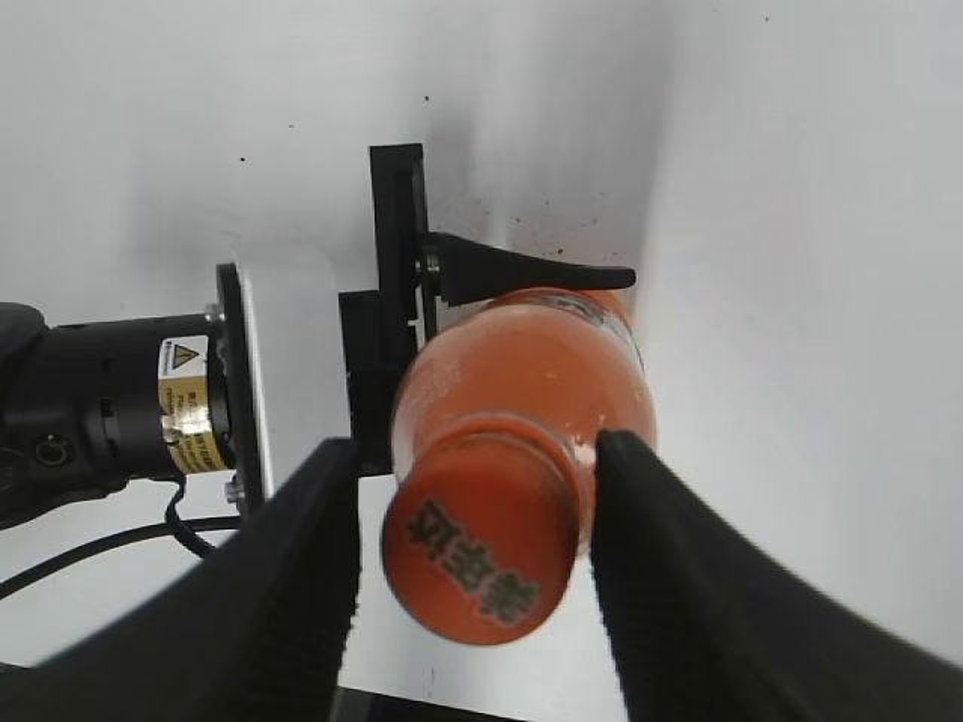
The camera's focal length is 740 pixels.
Operator: lateral offset of the bottle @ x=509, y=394 from the gripper fingers?
Robot: right by 0.6 centimetres
Operator: Is the label @ x=182, y=361 or the orange cap @ x=479, y=534 nearer my end effector?
Robot: the orange cap
Operator: In the approach direction, what's the distance between the fingertips and the bottle?
Robot: around 1.3 centimetres
